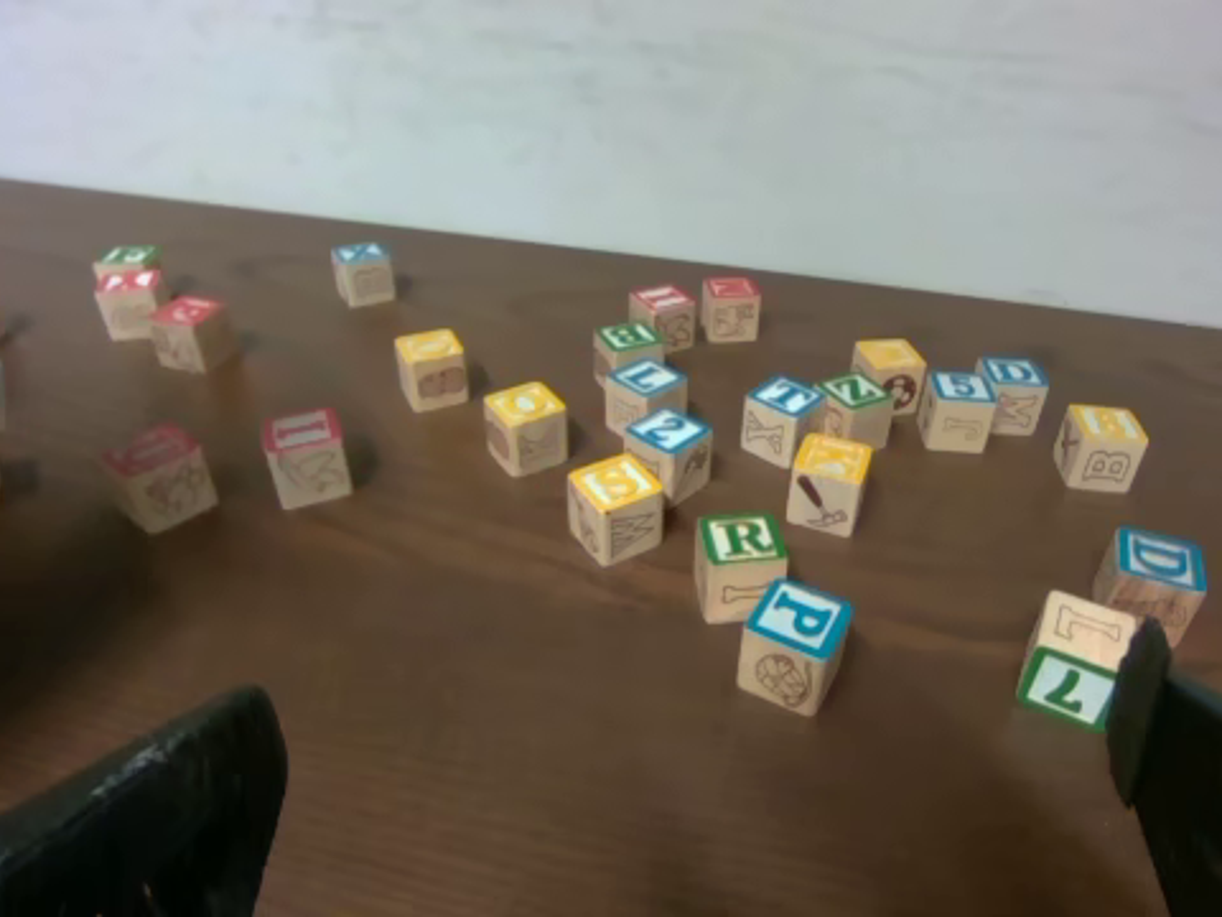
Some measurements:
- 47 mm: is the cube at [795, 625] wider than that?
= No
